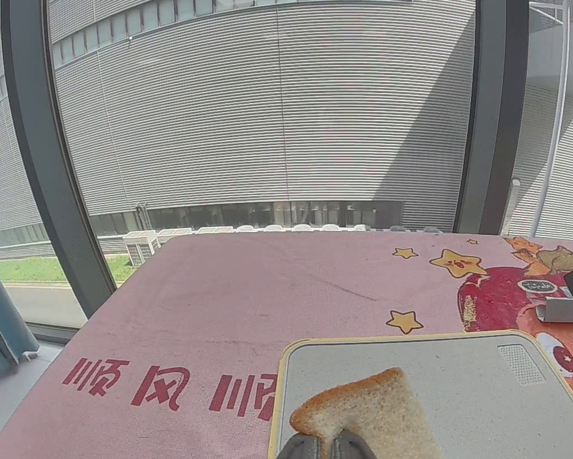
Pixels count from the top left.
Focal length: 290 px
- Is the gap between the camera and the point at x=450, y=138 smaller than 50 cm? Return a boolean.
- False
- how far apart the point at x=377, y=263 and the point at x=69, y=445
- 40.7 cm
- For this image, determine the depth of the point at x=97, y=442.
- 17.3 cm
